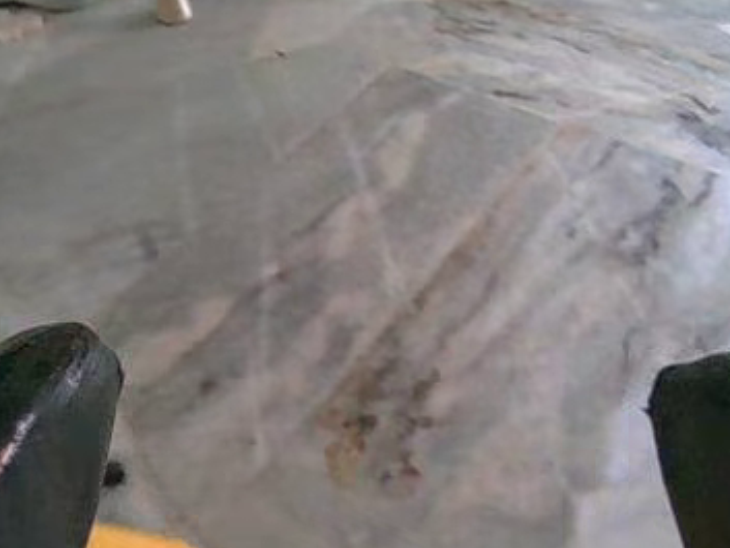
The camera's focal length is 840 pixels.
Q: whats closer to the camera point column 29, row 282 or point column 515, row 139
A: point column 29, row 282
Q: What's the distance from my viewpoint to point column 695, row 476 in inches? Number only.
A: 3.7
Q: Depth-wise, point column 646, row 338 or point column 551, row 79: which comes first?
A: point column 646, row 338
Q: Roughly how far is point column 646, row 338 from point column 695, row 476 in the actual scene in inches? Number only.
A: 38.7
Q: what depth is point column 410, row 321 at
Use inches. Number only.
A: 40.7
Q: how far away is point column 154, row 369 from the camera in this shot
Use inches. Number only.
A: 38.4
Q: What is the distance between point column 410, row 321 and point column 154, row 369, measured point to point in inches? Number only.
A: 12.4
